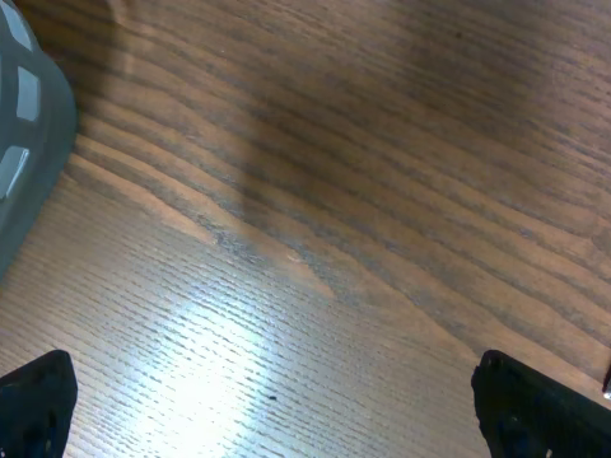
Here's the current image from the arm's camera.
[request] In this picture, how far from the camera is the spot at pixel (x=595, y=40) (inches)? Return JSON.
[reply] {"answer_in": 7.4}
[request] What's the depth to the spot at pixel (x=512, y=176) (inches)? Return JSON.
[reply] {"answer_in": 7.5}
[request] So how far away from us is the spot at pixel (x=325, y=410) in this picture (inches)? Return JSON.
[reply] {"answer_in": 7.8}
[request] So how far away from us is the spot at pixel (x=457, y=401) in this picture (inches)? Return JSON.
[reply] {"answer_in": 7.7}
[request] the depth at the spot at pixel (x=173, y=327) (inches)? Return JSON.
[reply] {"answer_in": 7.7}
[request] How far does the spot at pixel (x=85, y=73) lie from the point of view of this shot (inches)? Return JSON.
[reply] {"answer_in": 7.5}
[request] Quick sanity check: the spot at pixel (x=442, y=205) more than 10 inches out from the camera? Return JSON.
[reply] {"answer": false}
